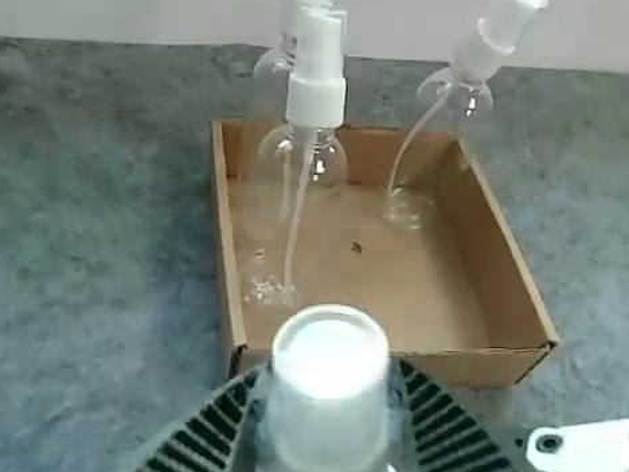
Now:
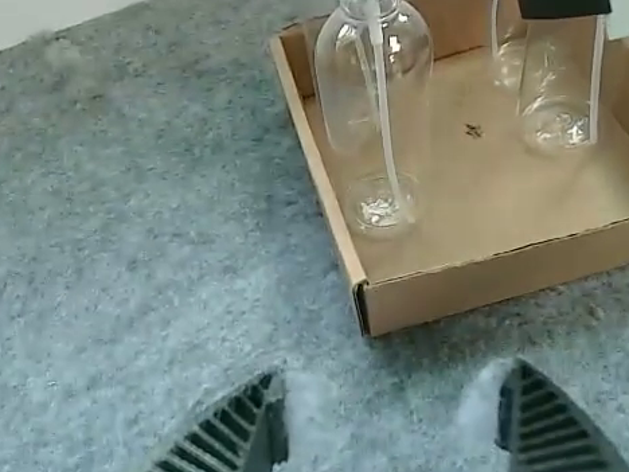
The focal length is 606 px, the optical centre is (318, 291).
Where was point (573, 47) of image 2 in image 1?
[445, 208]
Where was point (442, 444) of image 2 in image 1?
out of view
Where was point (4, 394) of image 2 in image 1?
out of view
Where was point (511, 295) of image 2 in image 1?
hidden
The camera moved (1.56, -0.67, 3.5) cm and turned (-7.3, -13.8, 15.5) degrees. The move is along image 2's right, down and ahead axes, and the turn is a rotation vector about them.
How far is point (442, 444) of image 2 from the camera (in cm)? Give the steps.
Match in image 1: out of view, so can't triangulate
Depth by eye ≈ 22.0 cm
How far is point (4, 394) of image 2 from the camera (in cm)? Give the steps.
Match in image 1: out of view, so can't triangulate
Depth by eye ≈ 25.5 cm
